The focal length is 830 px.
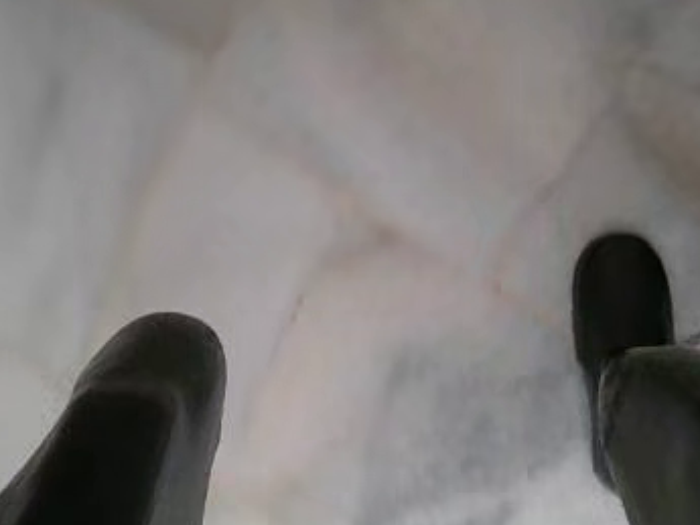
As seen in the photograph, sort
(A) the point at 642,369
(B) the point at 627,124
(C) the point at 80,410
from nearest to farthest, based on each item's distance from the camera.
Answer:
(C) the point at 80,410, (A) the point at 642,369, (B) the point at 627,124

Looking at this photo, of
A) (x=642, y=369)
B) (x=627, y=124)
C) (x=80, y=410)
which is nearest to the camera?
(x=80, y=410)

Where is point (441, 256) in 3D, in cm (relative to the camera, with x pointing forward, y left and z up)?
(61.3, -6.7, 0.4)

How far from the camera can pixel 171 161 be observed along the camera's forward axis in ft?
2.08

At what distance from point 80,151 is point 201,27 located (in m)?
0.14

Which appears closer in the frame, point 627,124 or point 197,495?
point 197,495

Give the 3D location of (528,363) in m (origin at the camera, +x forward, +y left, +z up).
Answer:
(0.607, -0.131, -0.075)

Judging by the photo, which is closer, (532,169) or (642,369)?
(642,369)

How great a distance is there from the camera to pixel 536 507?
1.992ft

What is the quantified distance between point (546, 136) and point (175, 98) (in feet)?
0.92

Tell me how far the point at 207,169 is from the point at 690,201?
35.4 centimetres

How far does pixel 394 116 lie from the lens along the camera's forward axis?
0.61 m

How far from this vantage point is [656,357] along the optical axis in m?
0.09

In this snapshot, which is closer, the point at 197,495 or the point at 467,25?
the point at 197,495

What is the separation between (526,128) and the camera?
1.984 feet

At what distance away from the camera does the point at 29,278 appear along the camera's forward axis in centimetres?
64.6

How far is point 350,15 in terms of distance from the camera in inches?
24.20

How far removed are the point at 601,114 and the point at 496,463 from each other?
10.46 inches

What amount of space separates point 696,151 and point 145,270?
41.6 centimetres

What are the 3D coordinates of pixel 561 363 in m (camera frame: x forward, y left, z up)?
(0.605, -0.154, -0.074)

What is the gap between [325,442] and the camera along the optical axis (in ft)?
2.05

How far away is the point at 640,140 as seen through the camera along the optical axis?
0.60 metres

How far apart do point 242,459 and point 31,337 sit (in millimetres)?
191
